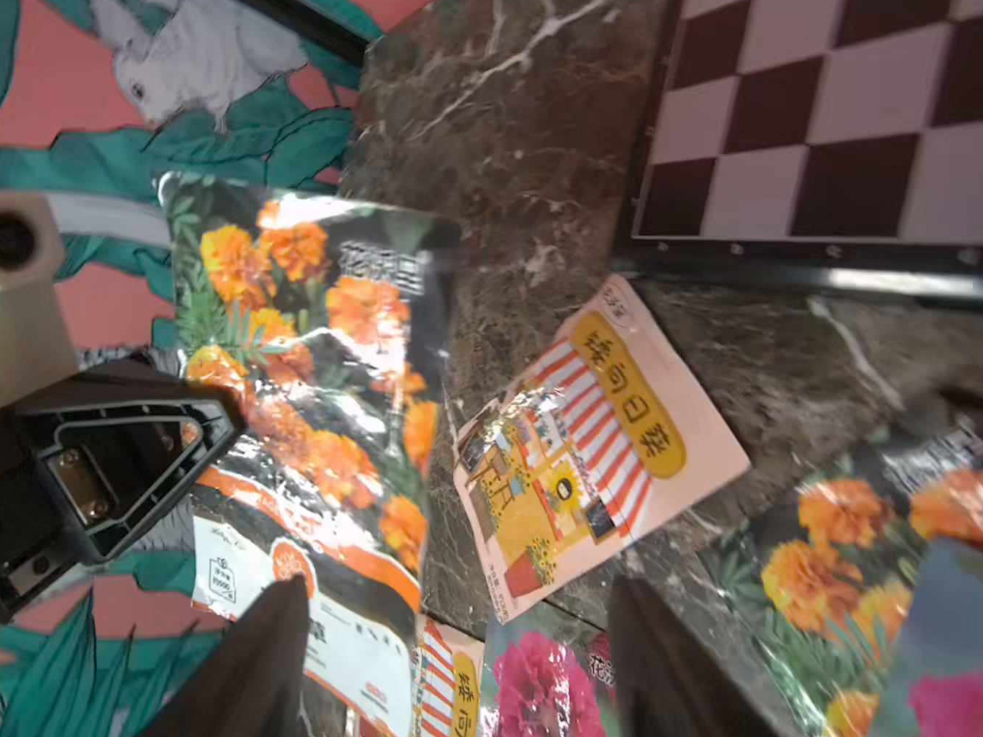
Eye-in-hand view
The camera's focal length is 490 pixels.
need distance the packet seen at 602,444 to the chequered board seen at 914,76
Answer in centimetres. Straight line: 17.9 cm.
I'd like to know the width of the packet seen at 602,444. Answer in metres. Probably around 0.107 m.
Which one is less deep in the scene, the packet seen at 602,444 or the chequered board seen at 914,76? That would be the chequered board.
